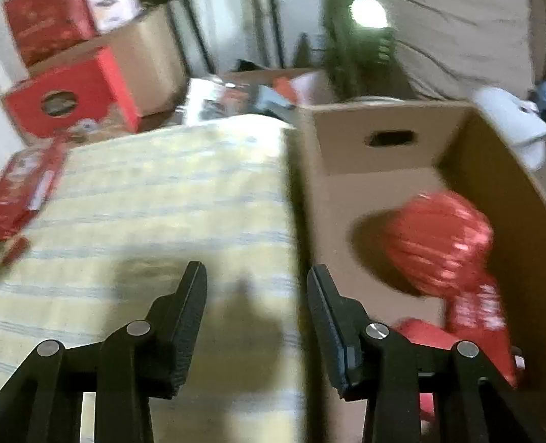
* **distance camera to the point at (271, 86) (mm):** 730
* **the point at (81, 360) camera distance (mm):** 67
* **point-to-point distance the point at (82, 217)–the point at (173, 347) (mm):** 322
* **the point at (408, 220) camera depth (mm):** 265
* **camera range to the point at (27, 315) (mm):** 244
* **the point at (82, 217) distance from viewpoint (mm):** 323
